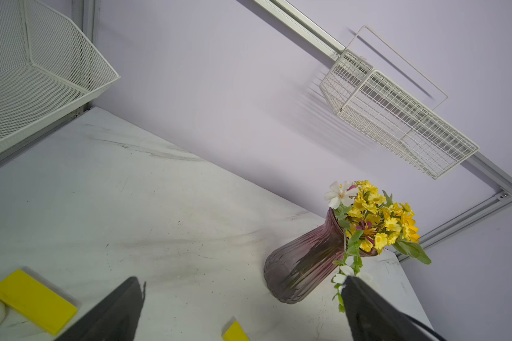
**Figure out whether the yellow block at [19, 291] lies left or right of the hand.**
left

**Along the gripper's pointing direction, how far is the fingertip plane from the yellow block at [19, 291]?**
104 millimetres or so.

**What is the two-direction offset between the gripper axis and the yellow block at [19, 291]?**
Go 282 millimetres to the left and 152 millimetres down.

